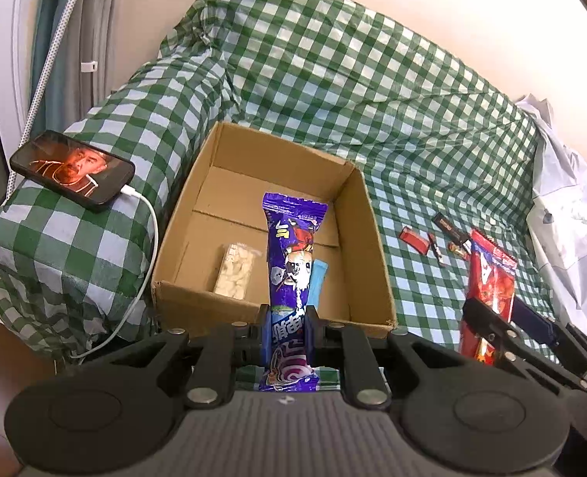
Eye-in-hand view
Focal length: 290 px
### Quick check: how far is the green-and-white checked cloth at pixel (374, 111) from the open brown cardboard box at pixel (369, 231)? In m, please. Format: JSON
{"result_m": 0.449}

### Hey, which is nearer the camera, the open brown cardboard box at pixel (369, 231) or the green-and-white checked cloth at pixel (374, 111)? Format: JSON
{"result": "open brown cardboard box"}

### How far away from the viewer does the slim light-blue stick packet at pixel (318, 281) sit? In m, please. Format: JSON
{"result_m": 0.441}

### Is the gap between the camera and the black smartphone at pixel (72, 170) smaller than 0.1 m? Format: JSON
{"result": false}

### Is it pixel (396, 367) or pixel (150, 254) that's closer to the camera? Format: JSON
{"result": "pixel (396, 367)"}

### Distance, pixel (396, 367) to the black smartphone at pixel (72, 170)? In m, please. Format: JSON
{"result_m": 0.324}

